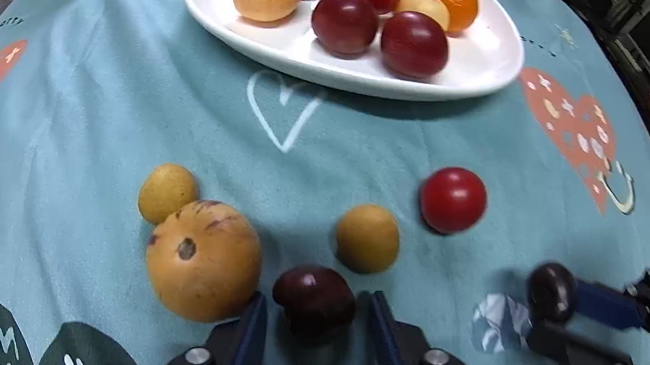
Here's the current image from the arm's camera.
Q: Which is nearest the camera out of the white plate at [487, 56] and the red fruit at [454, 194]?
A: The red fruit
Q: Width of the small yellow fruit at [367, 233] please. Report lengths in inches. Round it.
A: About 1 in
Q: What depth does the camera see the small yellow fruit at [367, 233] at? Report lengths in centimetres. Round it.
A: About 12 cm
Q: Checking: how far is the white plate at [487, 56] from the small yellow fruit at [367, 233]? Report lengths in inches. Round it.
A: About 7 in
